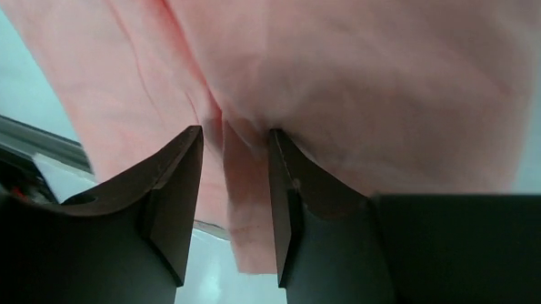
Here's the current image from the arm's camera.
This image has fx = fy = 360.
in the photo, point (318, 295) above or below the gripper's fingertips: below
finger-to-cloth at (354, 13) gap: 71 mm
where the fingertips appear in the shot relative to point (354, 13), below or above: below
